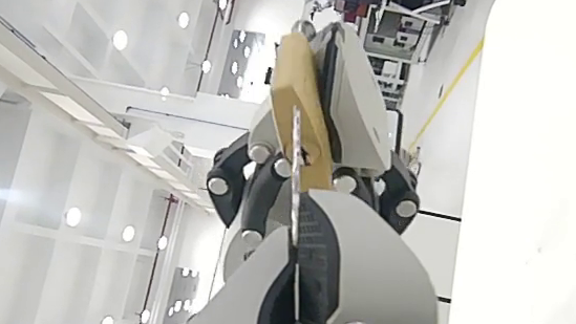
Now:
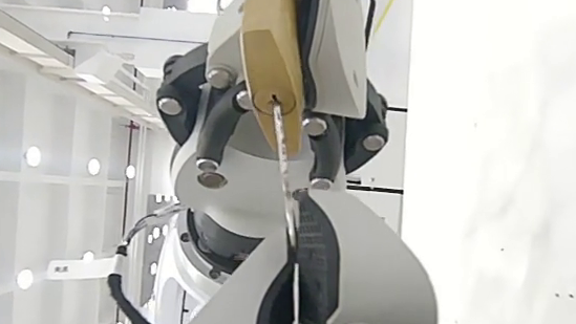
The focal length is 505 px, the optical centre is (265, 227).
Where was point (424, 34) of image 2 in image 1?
[483, 154]
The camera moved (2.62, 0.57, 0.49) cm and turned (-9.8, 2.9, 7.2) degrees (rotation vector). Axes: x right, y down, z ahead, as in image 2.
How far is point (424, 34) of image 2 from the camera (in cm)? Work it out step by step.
Same point in image 1: (483, 154)
Lens distortion: small
With the camera's turn undone = (483, 154) rotated by (9.8, -2.9, -7.2) degrees = (446, 39)
Parallax in x = 446 - 424 = 22 px
Pixels from centre = 446 - 265 = 181 px
Depth = (focal length * move right - pixels from centre * move ahead) / parallax = (505 * 2.62 - 181 * 0.49) / 22 = (1323.1 - 88.69) / 22 = 1234.41 / 22 = 56.1 cm
